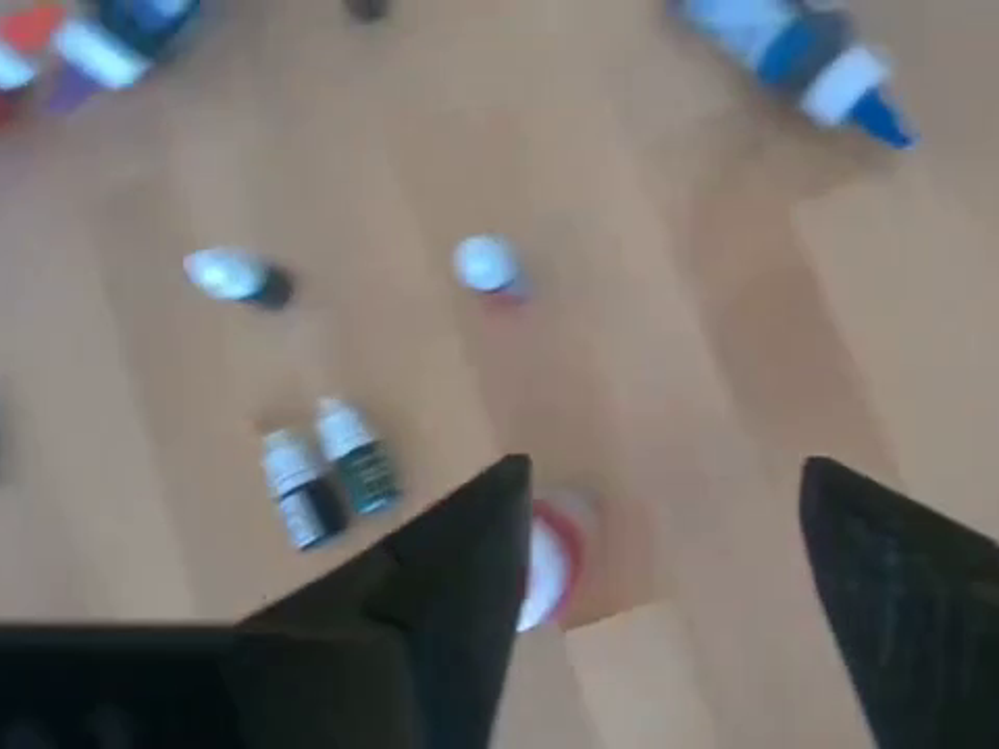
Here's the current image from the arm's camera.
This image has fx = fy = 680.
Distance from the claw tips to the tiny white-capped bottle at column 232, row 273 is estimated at 21.0 cm.
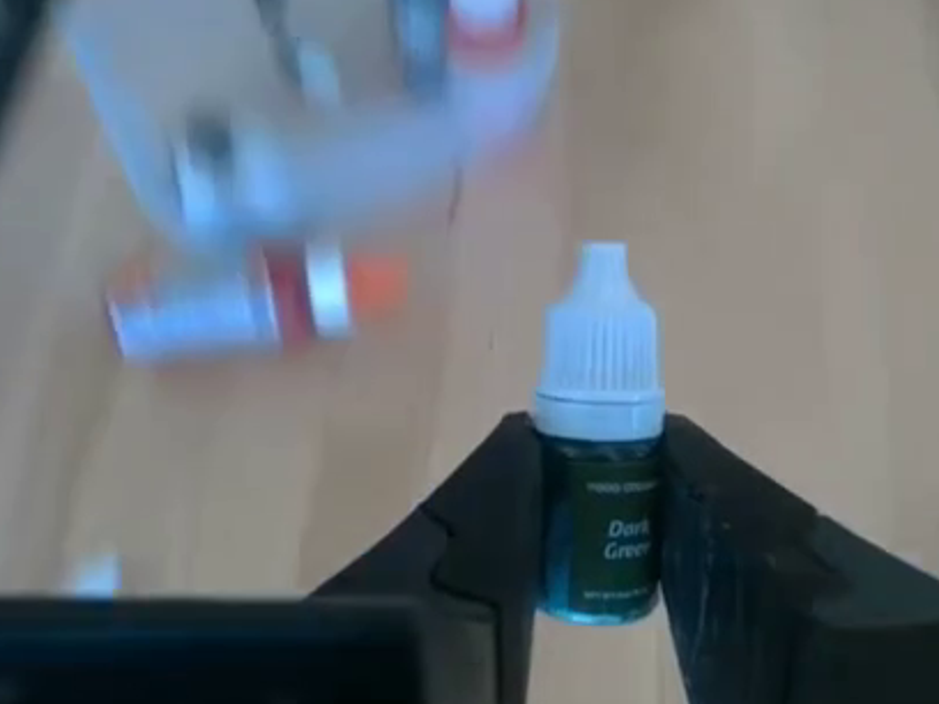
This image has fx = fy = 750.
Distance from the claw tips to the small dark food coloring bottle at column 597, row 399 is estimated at 1.8 cm.
